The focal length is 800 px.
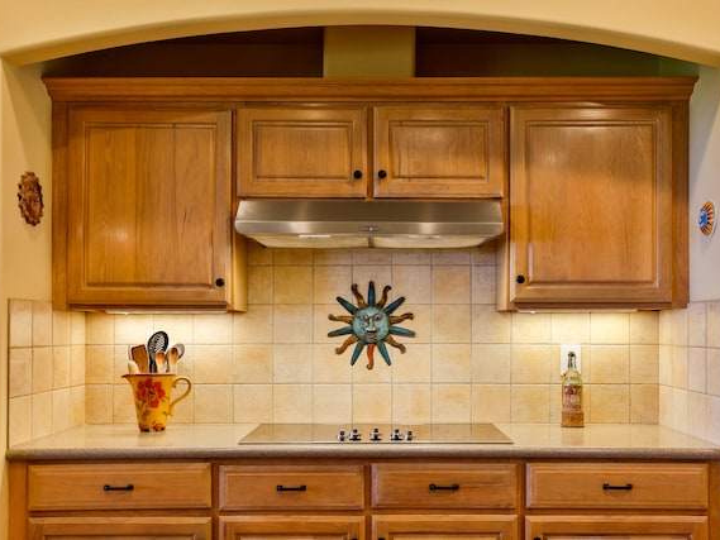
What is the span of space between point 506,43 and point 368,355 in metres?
1.41

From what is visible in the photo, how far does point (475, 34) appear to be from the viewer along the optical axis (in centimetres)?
323

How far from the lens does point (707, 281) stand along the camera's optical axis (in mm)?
2755

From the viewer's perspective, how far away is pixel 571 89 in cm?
290

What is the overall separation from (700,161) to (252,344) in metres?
1.82

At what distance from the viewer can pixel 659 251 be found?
2887mm

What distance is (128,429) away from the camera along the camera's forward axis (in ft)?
10.1

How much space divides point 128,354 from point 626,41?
7.29 ft

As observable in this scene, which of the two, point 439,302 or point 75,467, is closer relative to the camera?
point 75,467

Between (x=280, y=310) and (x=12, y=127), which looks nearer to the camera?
(x=12, y=127)

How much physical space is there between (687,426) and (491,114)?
1.35 m

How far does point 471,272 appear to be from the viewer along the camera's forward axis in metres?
3.25

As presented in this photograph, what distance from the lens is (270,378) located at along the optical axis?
3244 millimetres

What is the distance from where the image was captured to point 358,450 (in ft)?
8.62

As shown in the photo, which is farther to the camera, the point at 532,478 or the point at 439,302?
the point at 439,302

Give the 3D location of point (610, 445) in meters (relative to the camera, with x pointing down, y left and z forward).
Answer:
(0.58, -0.83, 2.66)

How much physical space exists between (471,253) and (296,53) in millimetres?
1103

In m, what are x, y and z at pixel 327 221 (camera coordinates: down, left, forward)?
(-0.17, 0.11, 2.80)

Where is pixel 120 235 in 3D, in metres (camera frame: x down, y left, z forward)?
(-0.12, 0.87, 2.94)

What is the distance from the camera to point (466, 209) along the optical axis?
9.29ft

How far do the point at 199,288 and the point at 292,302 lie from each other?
0.46m
